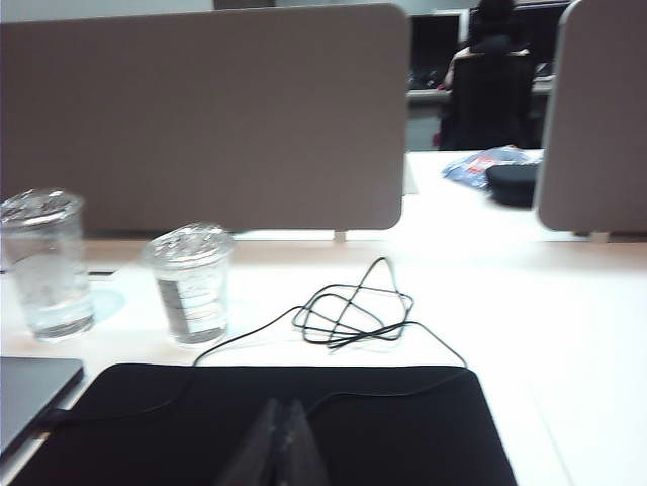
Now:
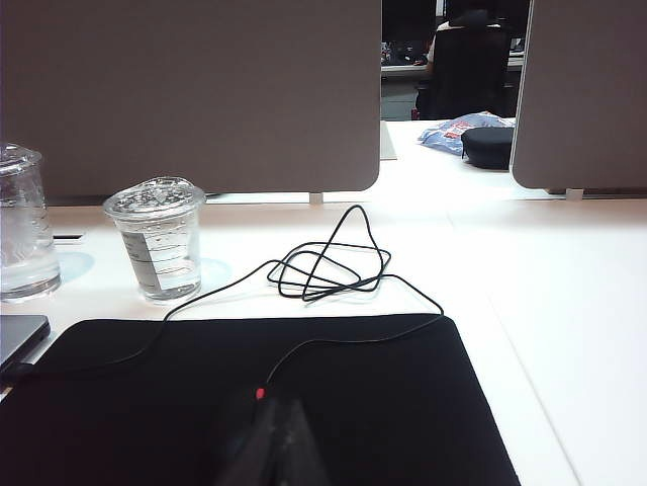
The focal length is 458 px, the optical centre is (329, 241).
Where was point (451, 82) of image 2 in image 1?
[474, 109]
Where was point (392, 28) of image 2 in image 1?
[416, 54]
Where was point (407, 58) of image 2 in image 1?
[431, 82]
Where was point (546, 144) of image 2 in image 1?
[571, 187]
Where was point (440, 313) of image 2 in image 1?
[463, 366]
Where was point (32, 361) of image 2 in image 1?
[67, 407]
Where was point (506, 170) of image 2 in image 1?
[531, 209]
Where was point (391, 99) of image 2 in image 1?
[414, 124]
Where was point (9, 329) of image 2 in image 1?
[46, 374]
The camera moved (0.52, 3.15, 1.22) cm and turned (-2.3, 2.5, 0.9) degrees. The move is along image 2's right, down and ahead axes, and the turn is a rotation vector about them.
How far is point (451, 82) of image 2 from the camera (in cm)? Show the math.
Match in image 1: (474, 109)
Lens distortion: small
With the camera's turn undone = (474, 109) rotated by (2.3, -2.5, -0.9) degrees = (452, 89)
Shift in y = 89 - 82 = 7 px, too small to triangulate
Depth ≈ 261.2 cm
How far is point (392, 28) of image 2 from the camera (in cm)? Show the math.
Match in image 1: (416, 54)
Lens distortion: small
With the camera's turn undone = (416, 54) rotated by (2.3, -2.5, -0.9) degrees = (394, 32)
Shift in y = 32 - 28 = 4 px, too small to triangulate
Depth ≈ 345.5 cm
